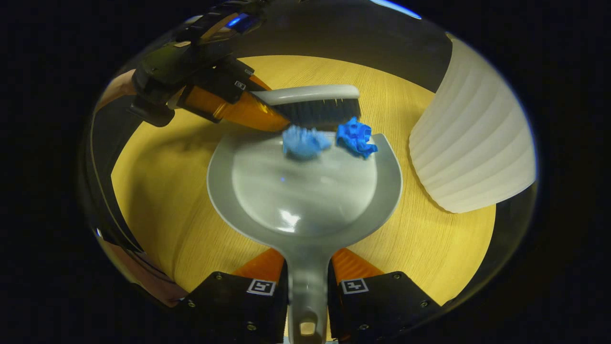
Depth reading at the spot at pixel (305, 177)?
(A) 29.3 centimeters (B) 18.4 centimeters (C) 46.7 centimeters
Answer:
B
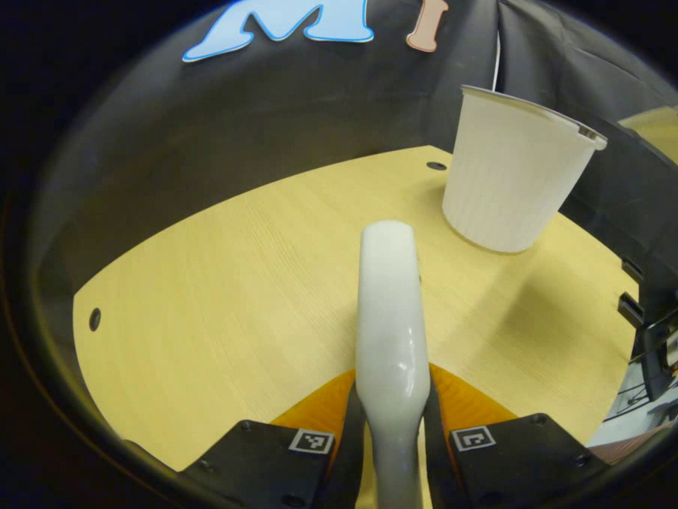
Depth reading at the small broom at pixel (391, 317)?
(A) 93.3 centimeters (B) 47.4 centimeters (C) 24.1 centimeters (D) 12.3 centimeters
Answer:
D
